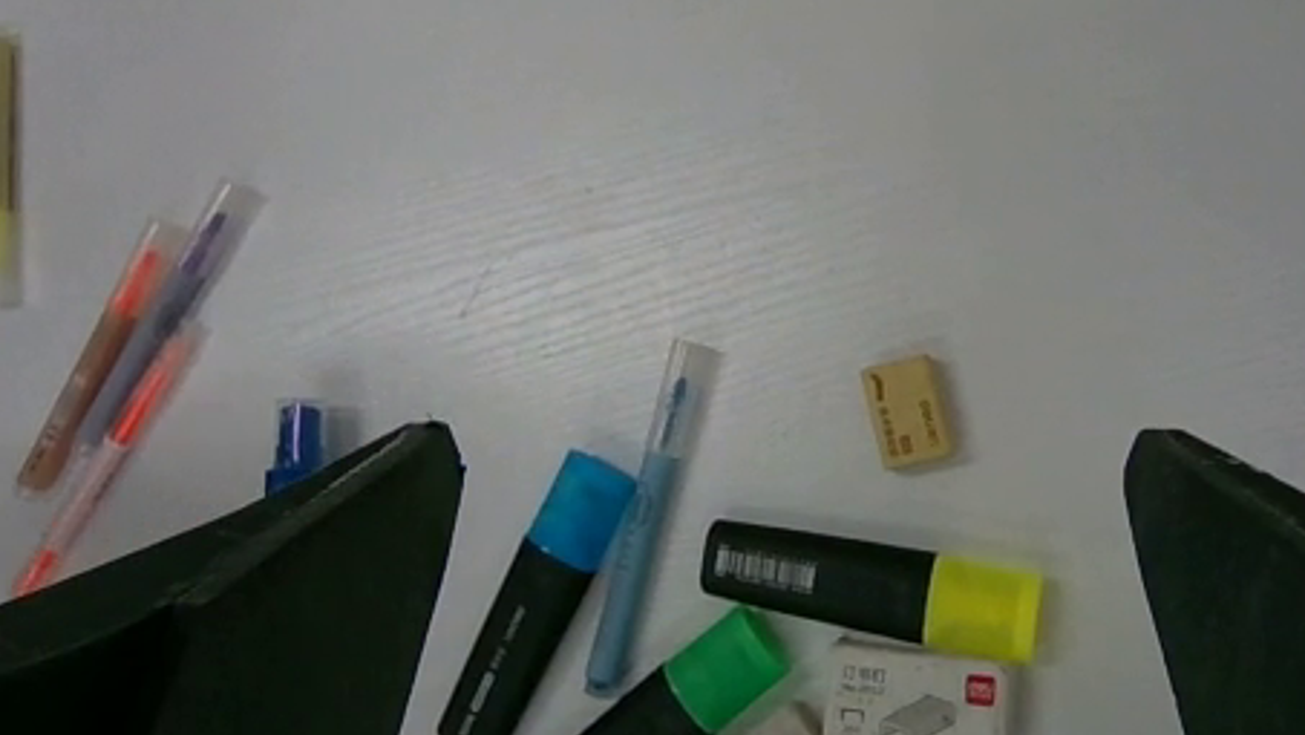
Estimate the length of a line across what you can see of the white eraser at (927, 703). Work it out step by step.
Real size: about 5.2 cm
Endpoints: (832, 691), (1009, 715)
Size in the image = sqrt((1009 - 832)^2 + (715 - 691)^2) = 179 px
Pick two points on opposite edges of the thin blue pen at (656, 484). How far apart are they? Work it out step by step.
Real size: about 11.7 cm
Endpoints: (596, 695), (696, 346)
Size in the image = sqrt((696 - 596)^2 + (695 - 346)^2) = 363 px
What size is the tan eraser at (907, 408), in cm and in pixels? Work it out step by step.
Real size: about 3.3 cm
Endpoints: (896, 361), (921, 464)
Size in the image = sqrt((921 - 896)^2 + (464 - 361)^2) = 106 px
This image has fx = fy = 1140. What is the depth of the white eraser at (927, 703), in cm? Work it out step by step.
Depth = focal length * real size / size in the image = 1140 * 5.2 / 179 = 33.1 cm
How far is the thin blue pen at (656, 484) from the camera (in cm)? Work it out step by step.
Depth = focal length * real size / size in the image = 1140 * 11.7 / 363 = 36.7 cm
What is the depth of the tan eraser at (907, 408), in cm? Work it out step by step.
Depth = focal length * real size / size in the image = 1140 * 3.3 / 106 = 35.5 cm
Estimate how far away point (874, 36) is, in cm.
38.5
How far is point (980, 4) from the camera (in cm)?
37.8
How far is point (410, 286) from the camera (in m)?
0.412
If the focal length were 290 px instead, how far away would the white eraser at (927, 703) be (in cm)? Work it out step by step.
Depth = focal length * real size / size in the image = 290 * 5.2 / 179 = 8.4 cm
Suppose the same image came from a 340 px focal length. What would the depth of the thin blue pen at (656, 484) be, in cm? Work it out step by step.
Depth = focal length * real size / size in the image = 340 * 11.7 / 363 = 11.0 cm
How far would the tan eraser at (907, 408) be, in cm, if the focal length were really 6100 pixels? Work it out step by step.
Depth = focal length * real size / size in the image = 6100 * 3.3 / 106 = 189.9 cm
